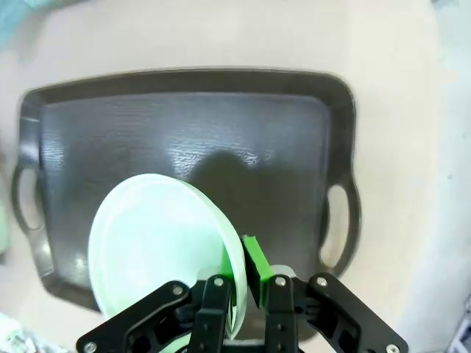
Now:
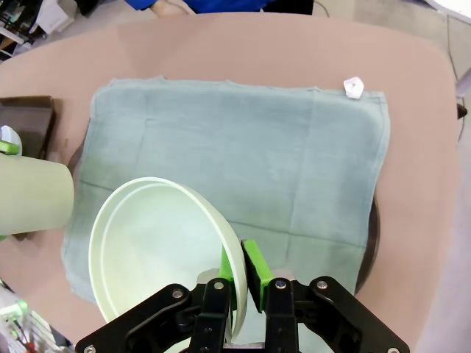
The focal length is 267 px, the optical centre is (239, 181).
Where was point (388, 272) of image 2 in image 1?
[373, 245]
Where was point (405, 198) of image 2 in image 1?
[386, 168]
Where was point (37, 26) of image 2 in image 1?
out of view
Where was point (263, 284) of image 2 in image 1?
on the gripper
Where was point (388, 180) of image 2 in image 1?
[367, 150]
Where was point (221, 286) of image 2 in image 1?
on the gripper
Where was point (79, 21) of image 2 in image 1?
out of view
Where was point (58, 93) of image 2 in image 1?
out of view
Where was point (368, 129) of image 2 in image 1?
[342, 98]
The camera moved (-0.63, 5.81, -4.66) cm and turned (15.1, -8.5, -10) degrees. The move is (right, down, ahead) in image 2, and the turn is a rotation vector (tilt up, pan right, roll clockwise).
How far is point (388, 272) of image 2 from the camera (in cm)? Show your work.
Same point in image 1: (373, 245)
Lens distortion: too large to triangulate
Depth ~ 25.6 cm
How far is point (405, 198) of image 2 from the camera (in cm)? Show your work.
Same point in image 1: (386, 168)
Lens distortion: too large to triangulate
Depth ~ 26.1 cm
